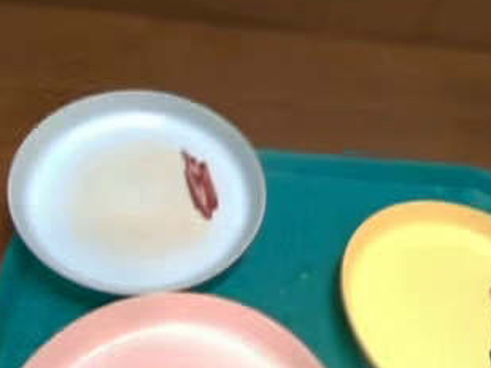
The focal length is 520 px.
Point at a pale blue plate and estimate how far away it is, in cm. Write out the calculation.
Position in the image: (115, 192)
Edge pixels: (8, 192), (264, 192)
Size in pixels = 264 - 8 = 256 px
True size ≈ 18.1 cm
Distance = focal length * true size / size in pixels = 520 * 18.1 / 256 = 36.8 cm
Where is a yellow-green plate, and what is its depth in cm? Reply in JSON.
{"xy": [433, 294], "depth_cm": 36.8}
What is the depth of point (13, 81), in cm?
49.9
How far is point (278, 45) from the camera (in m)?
0.621
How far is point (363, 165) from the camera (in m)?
0.451
